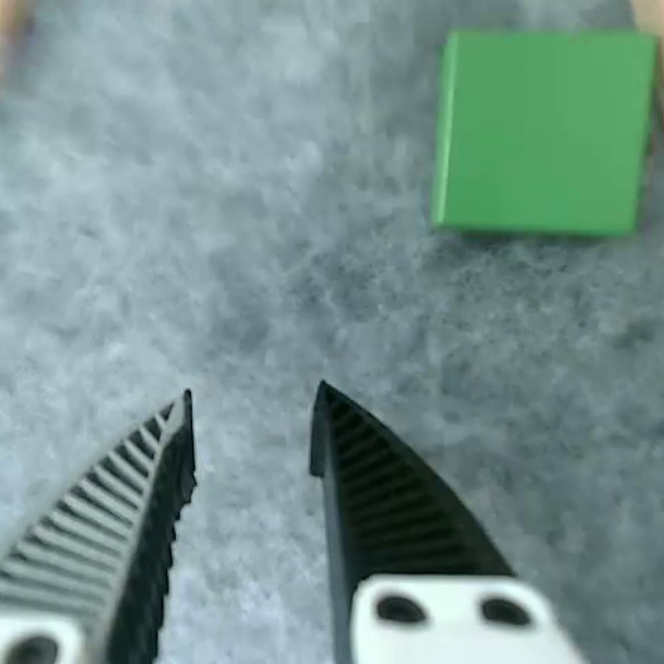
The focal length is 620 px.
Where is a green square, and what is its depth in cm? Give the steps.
Pixel: (542, 130)
Edges: (540, 232), (549, 33)
Span in pixels = √((549 − 540)² + (232 − 33)²) = 199 px
Physical span ≈ 3.5 cm
Depth = focal length × physical span / span in pixels = 620 × 3.5 / 199 = 10.9 cm
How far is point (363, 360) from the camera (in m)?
0.13
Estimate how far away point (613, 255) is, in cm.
12.3
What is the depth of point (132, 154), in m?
0.14
